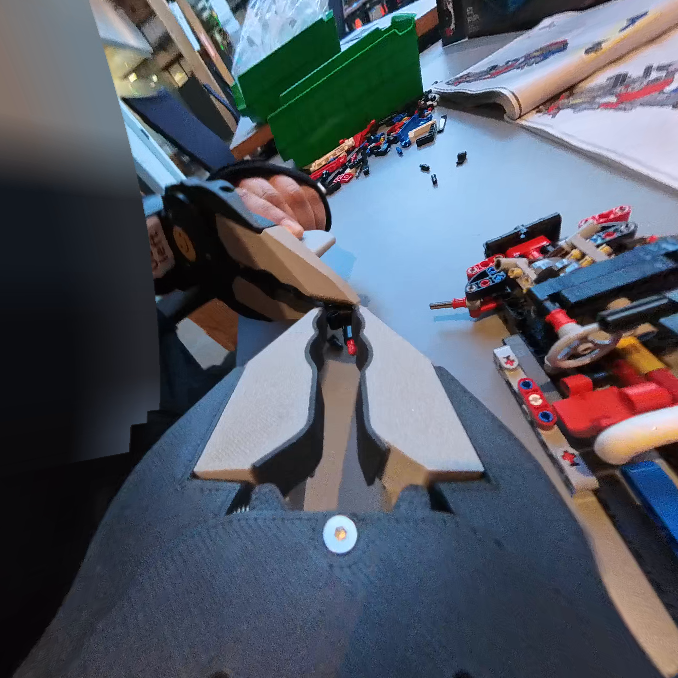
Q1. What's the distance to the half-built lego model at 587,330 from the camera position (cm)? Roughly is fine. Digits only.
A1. 10

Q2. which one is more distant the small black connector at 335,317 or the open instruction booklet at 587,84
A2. open instruction booklet

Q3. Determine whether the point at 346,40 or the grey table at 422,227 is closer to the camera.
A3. grey table at 422,227

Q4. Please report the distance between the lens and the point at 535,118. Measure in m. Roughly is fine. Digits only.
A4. 0.30

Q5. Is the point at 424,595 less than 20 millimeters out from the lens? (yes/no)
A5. no

